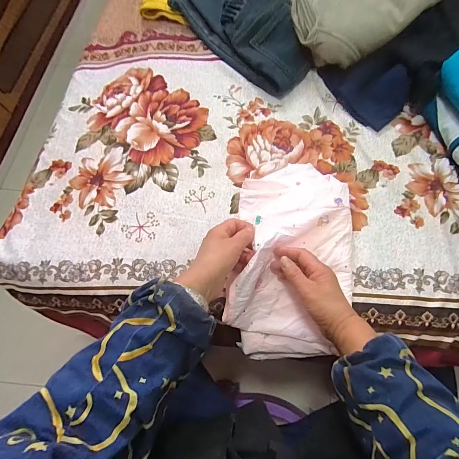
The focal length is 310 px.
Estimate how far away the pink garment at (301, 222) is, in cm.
46.8
